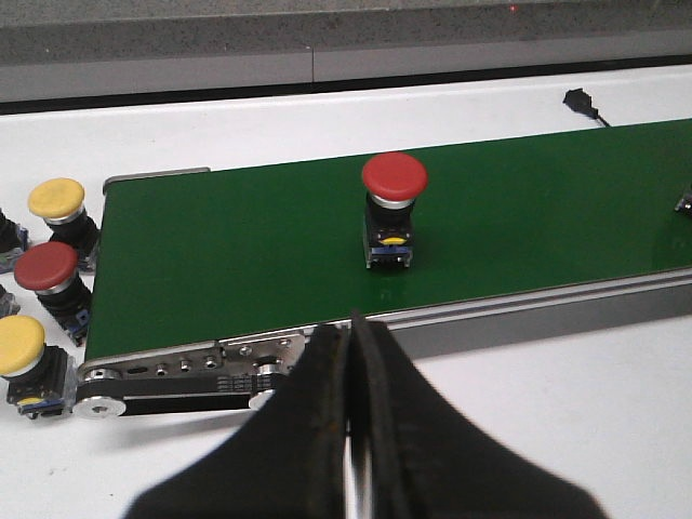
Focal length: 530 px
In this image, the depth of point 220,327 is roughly 0.328 m.
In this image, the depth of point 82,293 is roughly 0.373 m.
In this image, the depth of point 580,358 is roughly 0.401 m.
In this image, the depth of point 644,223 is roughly 0.395 m.
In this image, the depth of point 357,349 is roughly 0.111 m.
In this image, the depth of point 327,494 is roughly 0.062 m.
